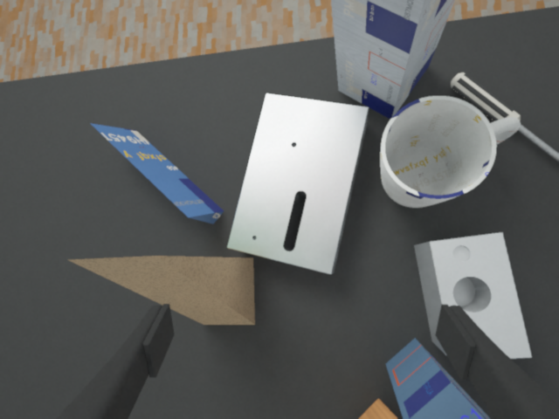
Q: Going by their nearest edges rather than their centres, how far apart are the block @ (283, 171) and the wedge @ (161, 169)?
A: 2.9 centimetres
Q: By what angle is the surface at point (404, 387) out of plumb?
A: 0 deg
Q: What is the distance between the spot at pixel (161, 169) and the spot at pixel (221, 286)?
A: 16.1 centimetres
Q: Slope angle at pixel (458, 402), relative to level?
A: 0 deg
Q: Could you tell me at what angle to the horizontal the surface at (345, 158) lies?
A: 0 deg
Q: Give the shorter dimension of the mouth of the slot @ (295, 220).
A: 1.1 centimetres
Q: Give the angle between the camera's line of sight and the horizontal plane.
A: 75 deg
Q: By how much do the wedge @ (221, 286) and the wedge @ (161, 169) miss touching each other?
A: 3.8 centimetres
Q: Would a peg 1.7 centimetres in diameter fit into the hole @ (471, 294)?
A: yep
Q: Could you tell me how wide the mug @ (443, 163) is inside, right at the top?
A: 7.2 centimetres
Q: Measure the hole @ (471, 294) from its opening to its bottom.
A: 3.3 centimetres
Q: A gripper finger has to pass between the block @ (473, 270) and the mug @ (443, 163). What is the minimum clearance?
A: 2.9 centimetres
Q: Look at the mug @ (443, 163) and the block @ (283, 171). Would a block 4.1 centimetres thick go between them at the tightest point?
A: nope
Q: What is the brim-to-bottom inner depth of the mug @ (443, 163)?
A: 8.6 centimetres
